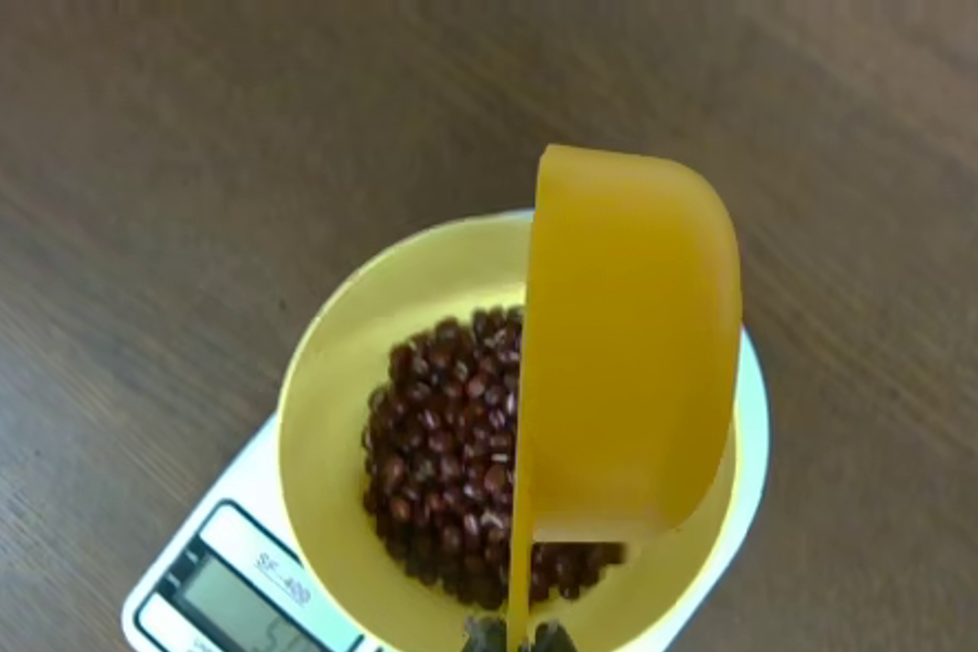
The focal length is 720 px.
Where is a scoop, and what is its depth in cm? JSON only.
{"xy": [631, 342], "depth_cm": 10.0}
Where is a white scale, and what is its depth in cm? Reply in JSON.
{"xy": [238, 628], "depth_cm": 24.0}
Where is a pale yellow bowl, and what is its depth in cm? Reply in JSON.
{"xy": [450, 272], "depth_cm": 20.8}
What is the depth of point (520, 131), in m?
0.291
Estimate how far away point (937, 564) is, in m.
0.258
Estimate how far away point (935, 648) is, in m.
0.253
